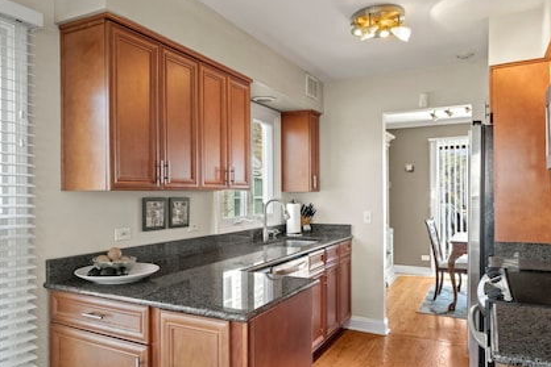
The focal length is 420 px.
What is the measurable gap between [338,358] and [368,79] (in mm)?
2738

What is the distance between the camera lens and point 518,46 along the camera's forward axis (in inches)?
116

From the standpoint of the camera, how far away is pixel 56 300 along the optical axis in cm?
199

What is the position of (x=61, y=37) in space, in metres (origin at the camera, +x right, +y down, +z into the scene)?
(-1.13, -0.77, 2.16)

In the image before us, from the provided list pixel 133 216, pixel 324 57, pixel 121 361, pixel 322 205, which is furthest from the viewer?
pixel 322 205

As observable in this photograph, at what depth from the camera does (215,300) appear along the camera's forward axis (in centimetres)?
172

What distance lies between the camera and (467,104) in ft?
13.4

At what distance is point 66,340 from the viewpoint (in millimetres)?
1949

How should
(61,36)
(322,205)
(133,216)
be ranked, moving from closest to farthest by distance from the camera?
(61,36), (133,216), (322,205)

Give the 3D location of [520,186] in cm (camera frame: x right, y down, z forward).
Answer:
(157, 2, 283)

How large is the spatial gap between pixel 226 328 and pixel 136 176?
39.6 inches

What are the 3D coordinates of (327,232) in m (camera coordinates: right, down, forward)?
(0.55, 0.53, 4.52)

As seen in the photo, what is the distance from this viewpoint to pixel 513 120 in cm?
286

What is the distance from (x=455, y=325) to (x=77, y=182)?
4025 millimetres

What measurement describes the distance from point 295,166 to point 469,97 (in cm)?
173

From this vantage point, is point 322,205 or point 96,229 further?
point 322,205

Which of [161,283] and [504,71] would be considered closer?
[161,283]

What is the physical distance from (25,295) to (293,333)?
1286 millimetres

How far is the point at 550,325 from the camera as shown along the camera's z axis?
59.3 inches

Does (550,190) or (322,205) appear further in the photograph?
(322,205)

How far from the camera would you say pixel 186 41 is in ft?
8.37

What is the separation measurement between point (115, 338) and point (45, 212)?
74 cm

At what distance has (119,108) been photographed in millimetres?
2079
